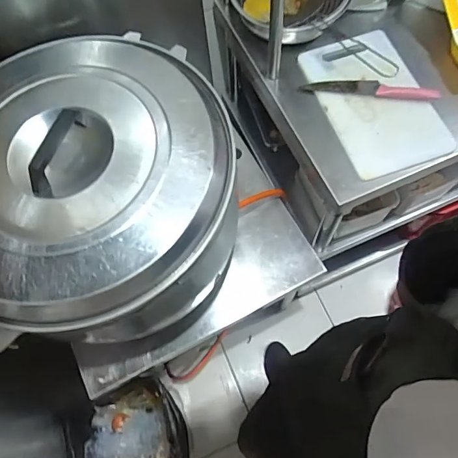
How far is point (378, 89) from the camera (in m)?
0.829
